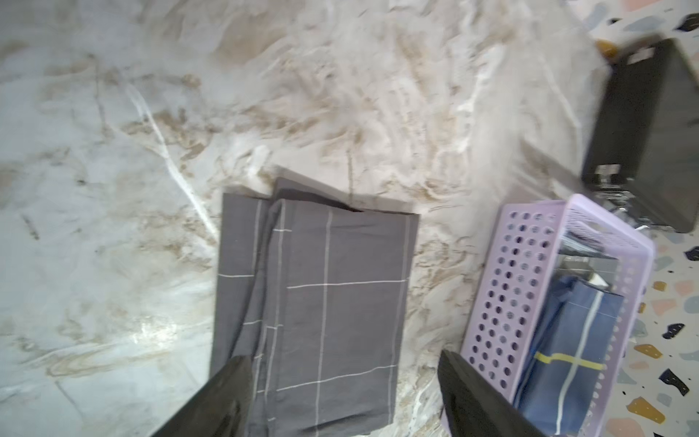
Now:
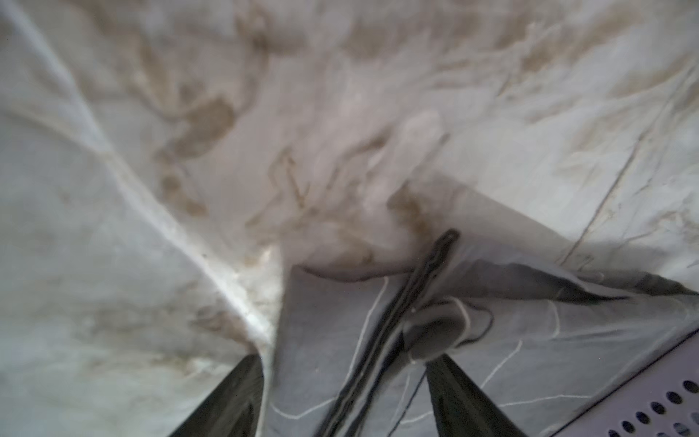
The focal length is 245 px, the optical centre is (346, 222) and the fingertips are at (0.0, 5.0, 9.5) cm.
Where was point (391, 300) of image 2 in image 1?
[265, 210]
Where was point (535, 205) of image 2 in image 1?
[319, 176]
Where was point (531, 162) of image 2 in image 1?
[307, 160]
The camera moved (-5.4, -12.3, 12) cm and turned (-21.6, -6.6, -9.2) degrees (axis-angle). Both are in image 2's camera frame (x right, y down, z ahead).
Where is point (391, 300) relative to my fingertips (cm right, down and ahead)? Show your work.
Match in image 1: (265, 210)
Lens distortion: small
Without the rotation = (265, 210) rotated by (21.6, 6.6, 9.2) degrees = (300, 101)
Disparity in y = 101 - 300 = -199 px
Pixels from centre = 101 - 222 = -121 px
Depth = (focal length · move down - pixels from centre · move ahead) / disparity = (245 · (-12.3) - (-121) · 12) / (-199) = (-3013.5 - (-1452)) / (-199) = -1561.5 / (-199) = 7.8 cm
Right of the camera = (x - centre x) · depth / focal length = (391 - 346) · 7.8 / 245 = 1.4 cm
Down from the camera = (y - centre y) · depth / focal length = (300 - 222) · 7.8 / 245 = 2.5 cm
Offset = (right, down, depth) - fingertips = (1.4, 2.5, 7.8) - (0.0, 5.0, 9.5) = (1.4, -2.5, -1.7) cm
If I closed now, would that point be between the fingertips? no
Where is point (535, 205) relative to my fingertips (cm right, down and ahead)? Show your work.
Match in image 1: (319, 176)
Lens distortion: small
Without the rotation = (319, 176) rotated by (21.6, 6.6, 9.2) degrees = (363, 66)
Disparity in x = 363 - 535 = -172 px
Pixels from centre = 363 - 346 = 17 px
Depth = (focal length · move right - pixels from centre · move ahead) / disparity = (245 · (-5.4) - 17 · 12) / (-172) = (-1323 - 204) / (-172) = -1527 / (-172) = 8.9 cm
Right of the camera = (x - centre x) · depth / focal length = (535 - 346) · 8.9 / 245 = 6.9 cm
Down from the camera = (y - centre y) · depth / focal length = (205 - 222) · 8.9 / 245 = -0.6 cm
Offset = (right, down, depth) - fingertips = (6.9, -0.6, 8.9) - (0.0, 5.0, 9.5) = (6.9, -5.6, -0.6) cm
If I closed now, would that point be between the fingertips? no
